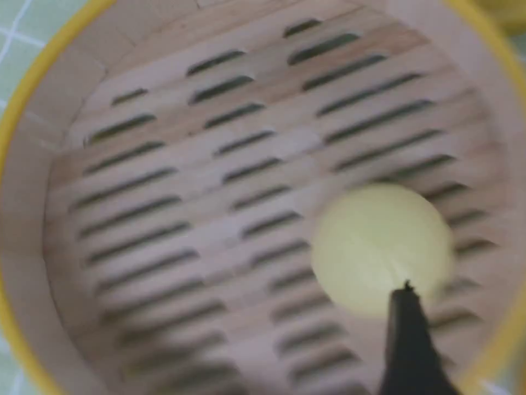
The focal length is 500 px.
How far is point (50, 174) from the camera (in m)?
0.226
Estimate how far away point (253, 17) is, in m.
0.235
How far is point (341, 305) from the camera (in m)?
0.201
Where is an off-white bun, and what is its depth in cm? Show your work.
Pixel: (383, 237)
Edges: (313, 270), (449, 229)
Apparent size = √((449 - 313)² + (270 - 229)²) = 142 px
Actual size ≈ 5.7 cm
Depth = focal length · actual size / apparent size = 500 · 5.7 / 142 = 20.1 cm
